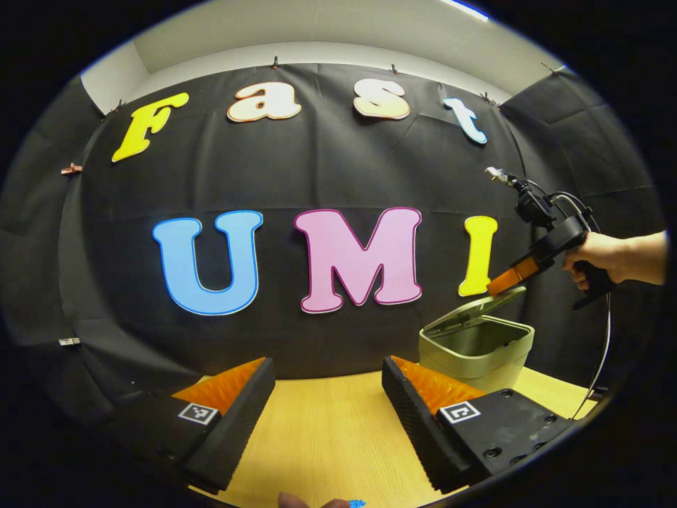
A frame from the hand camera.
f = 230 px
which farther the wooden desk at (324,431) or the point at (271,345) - the point at (271,345)
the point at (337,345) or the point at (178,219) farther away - the point at (337,345)
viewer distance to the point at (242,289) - 0.544 m
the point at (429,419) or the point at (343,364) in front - the point at (429,419)
